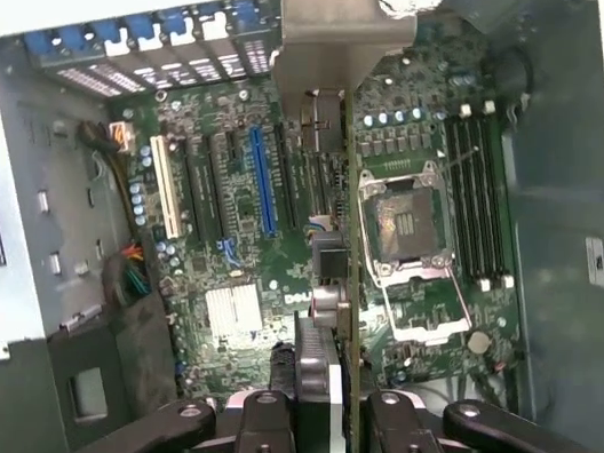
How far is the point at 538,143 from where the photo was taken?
0.329 metres

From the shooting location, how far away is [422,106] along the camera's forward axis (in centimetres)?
38.2

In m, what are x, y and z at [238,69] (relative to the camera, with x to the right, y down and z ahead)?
(-0.050, -0.123, 0.351)

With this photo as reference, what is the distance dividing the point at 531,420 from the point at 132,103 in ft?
1.469

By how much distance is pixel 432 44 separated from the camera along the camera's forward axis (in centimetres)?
37.7

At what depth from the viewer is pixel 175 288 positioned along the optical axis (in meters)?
0.393

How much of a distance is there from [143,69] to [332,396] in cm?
27.8

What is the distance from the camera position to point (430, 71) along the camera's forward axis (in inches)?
14.96

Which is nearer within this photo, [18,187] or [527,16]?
[18,187]

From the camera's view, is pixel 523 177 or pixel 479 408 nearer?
pixel 479 408

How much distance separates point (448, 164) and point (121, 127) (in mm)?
273

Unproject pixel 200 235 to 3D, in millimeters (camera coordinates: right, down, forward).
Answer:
(-86, 7, 384)

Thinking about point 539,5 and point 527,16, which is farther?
point 527,16

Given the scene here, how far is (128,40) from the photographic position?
269mm

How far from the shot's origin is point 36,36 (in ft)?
0.833

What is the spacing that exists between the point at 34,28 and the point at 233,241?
0.701ft

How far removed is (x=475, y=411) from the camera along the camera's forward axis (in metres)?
0.101

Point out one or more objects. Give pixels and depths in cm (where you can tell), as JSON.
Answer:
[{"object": "processor socket", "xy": [406, 222], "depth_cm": 38.9}, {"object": "green motherboard", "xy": [231, 233], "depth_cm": 39.0}, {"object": "bracket", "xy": [333, 25]}]
